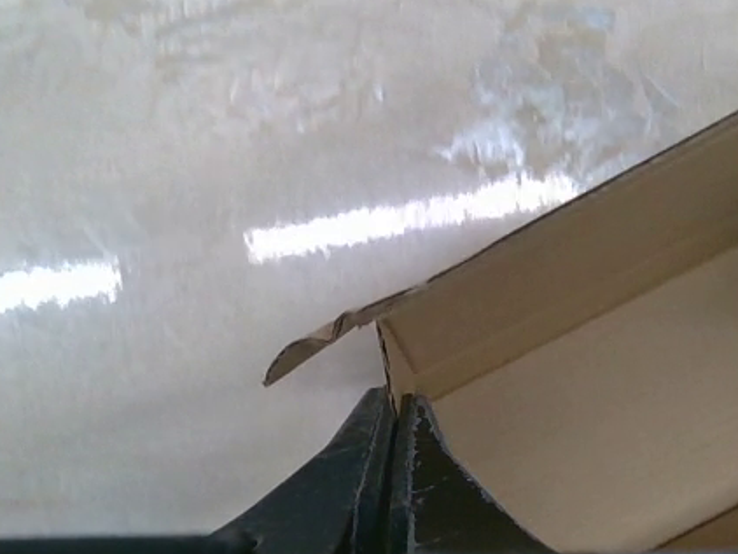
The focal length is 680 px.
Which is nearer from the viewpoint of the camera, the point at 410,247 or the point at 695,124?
the point at 410,247

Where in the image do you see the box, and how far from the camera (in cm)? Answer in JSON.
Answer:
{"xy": [653, 395], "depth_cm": 23.9}

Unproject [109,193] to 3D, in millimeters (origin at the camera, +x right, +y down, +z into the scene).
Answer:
(-81, -26, 223)

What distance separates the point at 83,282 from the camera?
8.66 inches

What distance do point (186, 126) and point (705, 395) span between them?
20.6cm

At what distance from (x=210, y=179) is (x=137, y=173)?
22 mm

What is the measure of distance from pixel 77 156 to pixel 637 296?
194 mm

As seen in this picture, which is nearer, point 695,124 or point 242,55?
point 242,55

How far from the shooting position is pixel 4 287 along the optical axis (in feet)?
0.710

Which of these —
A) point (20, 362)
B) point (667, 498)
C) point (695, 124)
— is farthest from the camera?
point (695, 124)

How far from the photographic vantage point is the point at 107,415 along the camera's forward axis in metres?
0.218

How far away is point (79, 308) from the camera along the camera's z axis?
219 millimetres

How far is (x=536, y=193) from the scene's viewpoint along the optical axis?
0.248 metres

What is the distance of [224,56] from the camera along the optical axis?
23.2 cm

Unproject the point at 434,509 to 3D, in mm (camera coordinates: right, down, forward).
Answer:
(8, 29, 83)

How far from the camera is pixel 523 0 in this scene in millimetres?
252

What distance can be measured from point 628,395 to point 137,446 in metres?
0.168

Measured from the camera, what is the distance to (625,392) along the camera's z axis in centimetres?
23.8
